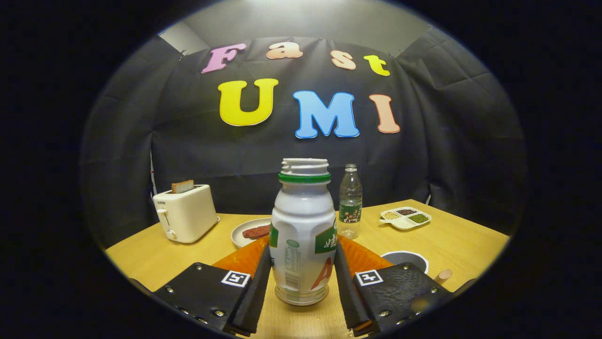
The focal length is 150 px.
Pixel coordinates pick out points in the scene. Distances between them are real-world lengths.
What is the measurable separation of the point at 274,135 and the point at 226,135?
0.753 ft

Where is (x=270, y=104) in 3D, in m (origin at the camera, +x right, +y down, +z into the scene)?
(-0.168, -0.381, 0.645)

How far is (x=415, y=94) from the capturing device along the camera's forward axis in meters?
0.690

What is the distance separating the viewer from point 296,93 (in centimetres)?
65.9

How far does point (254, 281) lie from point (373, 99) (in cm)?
95.6

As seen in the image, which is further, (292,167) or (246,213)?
(246,213)

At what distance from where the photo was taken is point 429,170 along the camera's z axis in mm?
777

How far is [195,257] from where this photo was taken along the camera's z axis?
0.229 m

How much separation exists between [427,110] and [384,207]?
2.619 ft

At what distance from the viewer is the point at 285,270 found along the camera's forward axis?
99mm

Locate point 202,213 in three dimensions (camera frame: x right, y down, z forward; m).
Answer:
(-0.307, 0.129, 0.369)

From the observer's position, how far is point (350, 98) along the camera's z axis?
70.0cm

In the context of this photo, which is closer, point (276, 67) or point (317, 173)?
point (317, 173)

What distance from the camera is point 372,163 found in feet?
2.480

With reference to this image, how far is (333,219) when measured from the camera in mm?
105

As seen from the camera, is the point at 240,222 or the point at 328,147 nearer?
the point at 240,222

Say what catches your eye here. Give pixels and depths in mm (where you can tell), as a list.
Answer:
- toaster (186, 213): 292 mm
- cup (406, 258): 133 mm
- water bottle (351, 202)
- divided dish (406, 218): 389 mm
- plate (239, 237): 334 mm
- bench (452, 239)

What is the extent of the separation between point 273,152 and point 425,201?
100.4 cm
